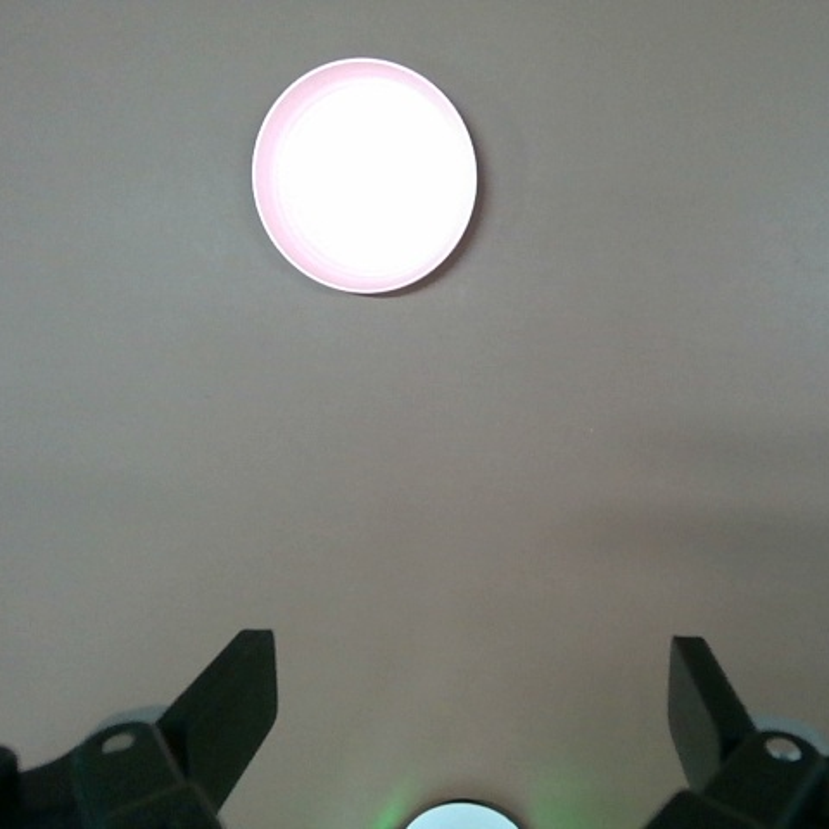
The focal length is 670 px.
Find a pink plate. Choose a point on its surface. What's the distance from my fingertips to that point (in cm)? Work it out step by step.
Where the fingertips would meet: at (474, 674), depth ≈ 16.4 cm
Pink plate: at (365, 175), depth ≈ 59.7 cm
Forward = object depth - fingertip depth = 59.7 - 16.4 = 43.3 cm
Right of the fingertips ≈ -12.5 cm
Down from the fingertips ≈ -28.3 cm
Straight-line distance = √(forward² + right² + down²) = √(43.3² + (-12.5)² + (-28.3)²) = 53.2 cm
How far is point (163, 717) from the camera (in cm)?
11.5
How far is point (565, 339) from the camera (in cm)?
62.1
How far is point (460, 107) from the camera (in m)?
0.593
